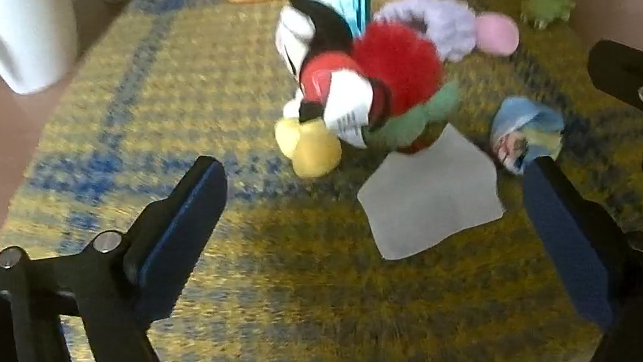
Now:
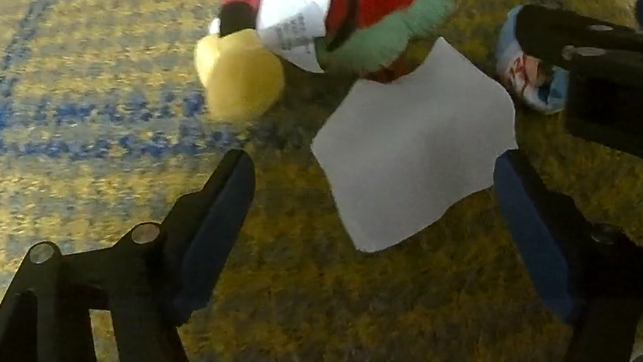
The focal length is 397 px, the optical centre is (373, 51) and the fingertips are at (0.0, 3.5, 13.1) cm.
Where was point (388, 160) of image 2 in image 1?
[407, 205]
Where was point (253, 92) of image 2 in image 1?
[322, 161]
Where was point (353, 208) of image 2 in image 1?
[383, 236]
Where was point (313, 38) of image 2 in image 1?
[360, 125]
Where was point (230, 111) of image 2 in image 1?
[306, 172]
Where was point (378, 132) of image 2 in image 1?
[403, 187]
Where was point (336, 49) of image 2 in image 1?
[375, 132]
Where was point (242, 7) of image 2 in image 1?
[314, 105]
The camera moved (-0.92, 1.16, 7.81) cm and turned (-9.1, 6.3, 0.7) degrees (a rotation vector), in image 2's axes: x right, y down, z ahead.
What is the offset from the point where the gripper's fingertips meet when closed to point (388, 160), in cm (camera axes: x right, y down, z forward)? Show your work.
In image 1: (407, 205)
Lens distortion: too large to triangulate
Depth by eye ≈ 13.4 cm
Right of the camera = (x − centre x) × depth / focal length = (388 − 373) × 13.4 / 397 = 0.5 cm
Down from the camera = (y − centre y) × depth / focal length = (160 − 51) × 13.4 / 397 = 3.7 cm
Offset = (right, down, depth) − fingertips = (0.5, 3.7, 13.4) − (0.0, 3.5, 13.1) = (0.5, 0.2, 0.3) cm
Between the fingers? yes
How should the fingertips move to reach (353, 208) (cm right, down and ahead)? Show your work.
In image 1: (383, 236)
Lens distortion: too large to triangulate
Depth by eye ≈ 11.9 cm
Right of the camera ≈ -0.6 cm
Down from the camera ≈ 5.0 cm
Offset = (right, down, depth) − fingertips = (-0.6, 5.0, 11.9) − (0.0, 3.5, 13.1) = (-0.6, 1.5, -1.2) cm
Between the fingers? maybe
